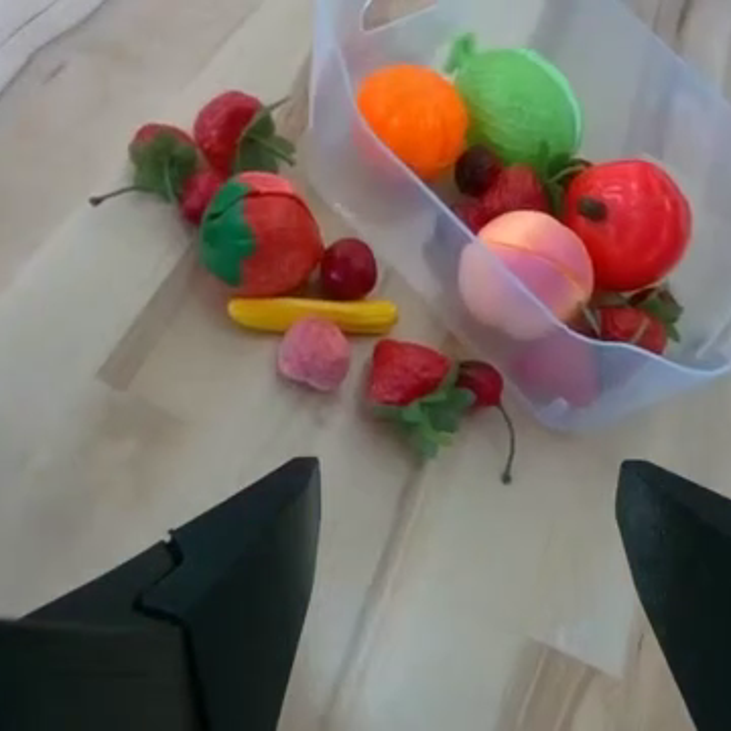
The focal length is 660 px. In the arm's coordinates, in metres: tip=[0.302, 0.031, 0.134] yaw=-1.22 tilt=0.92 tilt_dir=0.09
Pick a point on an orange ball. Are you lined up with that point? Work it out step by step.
Orange ball: pixel (415, 116)
Where the gripper would land, going straight down: (315, 622)
Offset right in the image ≈ 0.017 m
Offset up in the image ≈ 0.198 m
Image right, in the arm's axes = (cos(yaw), sin(yaw)) = (cos(-1.22), sin(-1.22)) = (0.344, -0.939)
Image up, in the arm's axes = (-sin(yaw), cos(yaw)) = (0.939, 0.344)
Move = offset right × image right + offset up × image up = 0.017 × (0.344, -0.939) + 0.198 × (0.939, 0.344) = (0.192, 0.052) m
Target = tip + move = (0.302, 0.031) + (0.192, 0.052) = (0.494, 0.083) m
Length of the move = √(0.192² + 0.052²) = 0.199 m
Lined up (within 0.02 m)? 0.199 ≥ 0.02, so no
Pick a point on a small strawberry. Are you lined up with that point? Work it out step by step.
Small strawberry: pixel (407, 376)
Where the gripper would land, going straight down: (315, 622)
Offset right in the image ≈ 0.021 m
Offset up in the image ≈ 0.081 m
Image right, in the arm's axes = (cos(yaw), sin(yaw)) = (cos(-1.22), sin(-1.22)) = (0.344, -0.939)
Image up, in the arm's axes = (-sin(yaw), cos(yaw)) = (0.939, 0.344)
Move = offset right × image right + offset up × image up = 0.021 × (0.344, -0.939) + 0.081 × (0.939, 0.344) = (0.083, 0.008) m
Target = tip + move = (0.302, 0.031) + (0.083, 0.008) = (0.385, 0.039) m
Length of the move = √(0.083² + 0.008²) = 0.083 m
Lined up (within 0.02 m)? 0.083 ≥ 0.02, so no
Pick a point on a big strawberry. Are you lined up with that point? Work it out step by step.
Big strawberry: pixel (256, 232)
Where the gripper would land, going straight down: (315, 622)
Offset right in the image ≈ -0.039 m
Offset up in the image ≈ 0.120 m
Image right, in the arm's axes = (cos(yaw), sin(yaw)) = (cos(-1.22), sin(-1.22)) = (0.344, -0.939)
Image up, in the arm's axes = (-sin(yaw), cos(yaw)) = (0.939, 0.344)
Move = offset right × image right + offset up × image up = -0.039 × (0.344, -0.939) + 0.120 × (0.939, 0.344) = (0.099, 0.078) m
Target = tip + move = (0.302, 0.031) + (0.099, 0.078) = (0.401, 0.109) m
Length of the move = √(0.099² + 0.078²) = 0.126 m
Lined up (within 0.02 m)? 0.126 ≥ 0.02, so no
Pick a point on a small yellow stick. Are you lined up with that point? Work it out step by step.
Small yellow stick: pixel (313, 315)
Where the gripper would land, going straight down: (315, 622)
Offset right in the image ≈ -0.014 m
Offset up in the image ≈ 0.104 m
Image right, in the arm's axes = (cos(yaw), sin(yaw)) = (cos(-1.22), sin(-1.22)) = (0.344, -0.939)
Image up, in the arm's axes = (-sin(yaw), cos(yaw)) = (0.939, 0.344)
Move = offset right × image right + offset up × image up = -0.014 × (0.344, -0.939) + 0.104 × (0.939, 0.344) = (0.093, 0.049) m
Target = tip + move = (0.302, 0.031) + (0.093, 0.049) = (0.395, 0.080) m
Length of the move = √(0.093² + 0.049²) = 0.105 m
Lined up (within 0.02 m)? 0.105 ≥ 0.02, so no
